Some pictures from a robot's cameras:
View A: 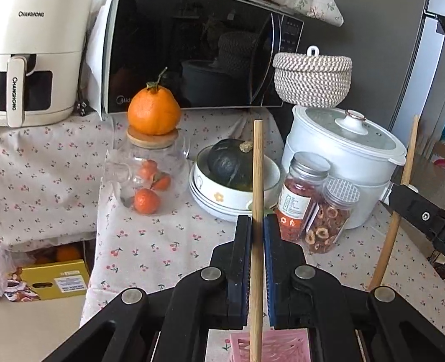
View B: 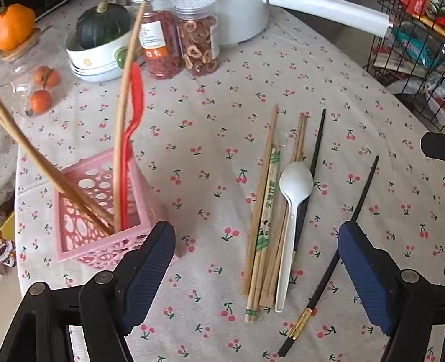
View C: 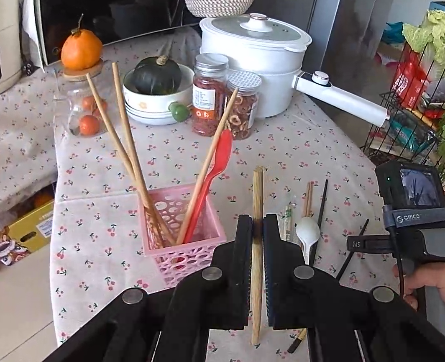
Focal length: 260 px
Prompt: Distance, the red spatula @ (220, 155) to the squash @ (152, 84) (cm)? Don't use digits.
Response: Twenty-eight centimetres.

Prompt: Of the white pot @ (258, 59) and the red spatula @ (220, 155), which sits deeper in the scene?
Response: The white pot.

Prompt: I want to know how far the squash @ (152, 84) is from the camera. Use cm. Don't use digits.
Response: Forty-five centimetres.

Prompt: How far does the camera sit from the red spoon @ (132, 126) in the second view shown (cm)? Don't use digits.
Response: Eighteen centimetres.

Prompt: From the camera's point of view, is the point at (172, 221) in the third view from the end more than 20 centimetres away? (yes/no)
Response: Yes.

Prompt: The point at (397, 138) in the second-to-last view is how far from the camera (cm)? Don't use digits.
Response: Twenty-nine centimetres.

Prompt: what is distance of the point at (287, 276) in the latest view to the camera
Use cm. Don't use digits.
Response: Eight centimetres.

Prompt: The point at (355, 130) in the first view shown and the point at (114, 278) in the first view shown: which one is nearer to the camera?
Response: The point at (114, 278) in the first view shown.

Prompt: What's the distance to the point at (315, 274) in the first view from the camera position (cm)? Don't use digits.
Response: Eight centimetres.

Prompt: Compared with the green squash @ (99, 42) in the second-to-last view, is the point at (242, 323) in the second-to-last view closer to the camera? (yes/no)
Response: Yes.

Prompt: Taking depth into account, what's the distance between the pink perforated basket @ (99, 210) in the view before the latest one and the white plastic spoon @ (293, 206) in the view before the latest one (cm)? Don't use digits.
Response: Nineteen centimetres.

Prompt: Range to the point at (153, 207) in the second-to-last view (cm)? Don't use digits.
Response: Twenty-one centimetres.

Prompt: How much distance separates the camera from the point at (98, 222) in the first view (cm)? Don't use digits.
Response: Forty-three centimetres.

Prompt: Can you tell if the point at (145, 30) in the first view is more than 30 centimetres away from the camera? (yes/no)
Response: Yes.

